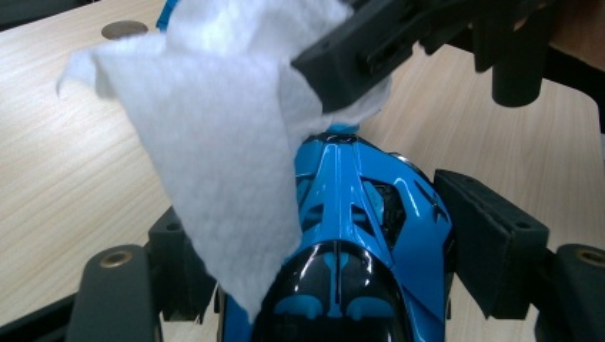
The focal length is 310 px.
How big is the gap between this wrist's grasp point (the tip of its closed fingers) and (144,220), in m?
0.153

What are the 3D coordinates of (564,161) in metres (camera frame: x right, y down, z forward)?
(0.249, -0.009, 0.292)

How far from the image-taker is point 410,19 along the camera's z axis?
96 millimetres

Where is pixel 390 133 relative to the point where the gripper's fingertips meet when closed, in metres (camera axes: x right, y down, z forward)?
(0.073, -0.043, 0.178)

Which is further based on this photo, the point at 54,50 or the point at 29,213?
the point at 54,50

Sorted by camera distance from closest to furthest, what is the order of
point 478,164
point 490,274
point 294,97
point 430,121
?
1. point 490,274
2. point 294,97
3. point 478,164
4. point 430,121

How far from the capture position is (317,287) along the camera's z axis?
2.82 inches

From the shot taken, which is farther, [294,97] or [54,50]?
[54,50]

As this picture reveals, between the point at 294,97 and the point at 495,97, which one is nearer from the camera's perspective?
the point at 294,97

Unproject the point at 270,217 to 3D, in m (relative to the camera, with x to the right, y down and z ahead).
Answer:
(-0.008, 0.012, 0.081)

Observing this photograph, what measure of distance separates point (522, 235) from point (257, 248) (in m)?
0.059

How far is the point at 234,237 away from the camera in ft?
0.254

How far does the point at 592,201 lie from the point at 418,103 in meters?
0.171

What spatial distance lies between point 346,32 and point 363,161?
40 millimetres

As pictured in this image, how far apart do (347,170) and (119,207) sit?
194mm

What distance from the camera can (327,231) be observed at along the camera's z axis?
0.075m

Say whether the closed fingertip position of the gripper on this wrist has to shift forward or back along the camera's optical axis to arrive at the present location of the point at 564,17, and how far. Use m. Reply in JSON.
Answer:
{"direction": "forward", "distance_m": 0.031}

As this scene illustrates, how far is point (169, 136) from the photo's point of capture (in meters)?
0.066

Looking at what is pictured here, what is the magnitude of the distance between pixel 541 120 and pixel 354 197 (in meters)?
0.358

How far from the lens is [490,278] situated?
0.069 m

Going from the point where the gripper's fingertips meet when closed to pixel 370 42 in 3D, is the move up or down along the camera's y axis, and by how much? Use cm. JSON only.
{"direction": "up", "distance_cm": 4.7}

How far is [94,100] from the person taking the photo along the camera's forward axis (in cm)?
27.7

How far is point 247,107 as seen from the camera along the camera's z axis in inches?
2.85

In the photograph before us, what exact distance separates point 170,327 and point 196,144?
0.146m

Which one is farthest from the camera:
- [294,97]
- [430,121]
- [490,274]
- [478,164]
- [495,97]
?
[430,121]

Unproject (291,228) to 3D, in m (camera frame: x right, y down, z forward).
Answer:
(-0.003, 0.014, 0.073)

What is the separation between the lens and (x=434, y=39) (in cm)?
10.1
